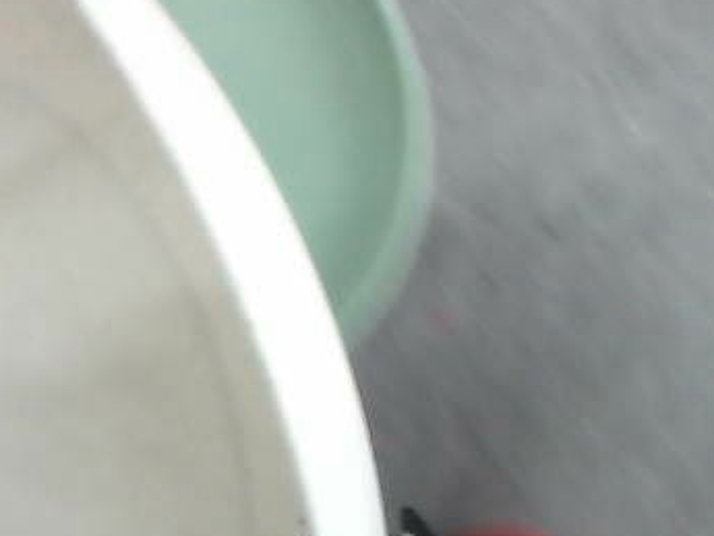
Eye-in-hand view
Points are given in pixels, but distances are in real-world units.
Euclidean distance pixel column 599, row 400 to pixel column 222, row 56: 0.246 meters
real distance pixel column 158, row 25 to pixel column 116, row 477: 0.088 meters
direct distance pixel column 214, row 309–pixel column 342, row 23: 0.230 meters
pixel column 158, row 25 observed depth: 0.090 meters
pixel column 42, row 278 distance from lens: 0.150 meters
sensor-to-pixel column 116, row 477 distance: 0.153 meters
